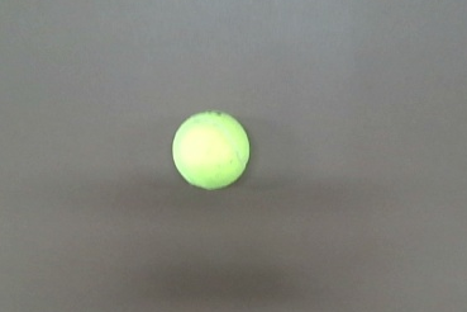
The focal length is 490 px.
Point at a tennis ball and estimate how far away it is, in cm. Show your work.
Position in the image: (209, 151)
Endpoints: (172, 150), (251, 150)
Size in pixels = 251 - 172 = 79 px
True size ≈ 6.6 cm
Distance = focal length * true size / size in pixels = 490 * 6.6 / 79 = 40.9 cm
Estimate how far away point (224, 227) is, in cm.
47.2
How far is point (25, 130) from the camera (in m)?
0.454
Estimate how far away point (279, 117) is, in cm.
44.2
